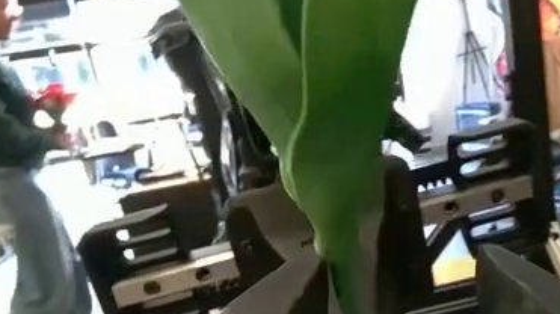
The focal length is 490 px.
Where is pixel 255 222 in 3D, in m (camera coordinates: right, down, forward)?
(-0.008, 0.025, 0.185)

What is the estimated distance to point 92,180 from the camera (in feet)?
13.407

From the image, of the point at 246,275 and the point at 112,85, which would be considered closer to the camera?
the point at 246,275

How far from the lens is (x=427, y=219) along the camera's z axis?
178 millimetres

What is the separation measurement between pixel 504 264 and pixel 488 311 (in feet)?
0.035

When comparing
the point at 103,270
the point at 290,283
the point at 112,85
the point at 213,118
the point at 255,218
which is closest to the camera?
the point at 290,283

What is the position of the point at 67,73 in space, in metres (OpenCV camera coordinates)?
(-1.648, -0.652, 4.192)

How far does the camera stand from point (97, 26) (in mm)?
4183

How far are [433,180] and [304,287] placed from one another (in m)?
0.120

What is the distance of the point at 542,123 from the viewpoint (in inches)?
20.83

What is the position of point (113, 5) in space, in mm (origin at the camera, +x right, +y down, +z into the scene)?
(-1284, -1193, 4176)

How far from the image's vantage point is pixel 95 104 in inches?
166.55

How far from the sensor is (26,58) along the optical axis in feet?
13.671

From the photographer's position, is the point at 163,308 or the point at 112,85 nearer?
the point at 163,308

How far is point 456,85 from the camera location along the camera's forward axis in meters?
4.216

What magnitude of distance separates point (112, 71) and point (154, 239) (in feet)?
13.977

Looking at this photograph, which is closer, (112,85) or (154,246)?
(154,246)

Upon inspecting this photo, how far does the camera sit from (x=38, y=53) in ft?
13.671

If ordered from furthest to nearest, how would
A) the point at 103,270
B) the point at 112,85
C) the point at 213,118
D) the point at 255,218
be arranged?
the point at 112,85, the point at 213,118, the point at 103,270, the point at 255,218

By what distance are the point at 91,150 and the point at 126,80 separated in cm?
62.1

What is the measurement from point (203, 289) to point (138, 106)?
13.806ft

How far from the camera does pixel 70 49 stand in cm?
418.4

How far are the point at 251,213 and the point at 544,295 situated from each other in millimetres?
125
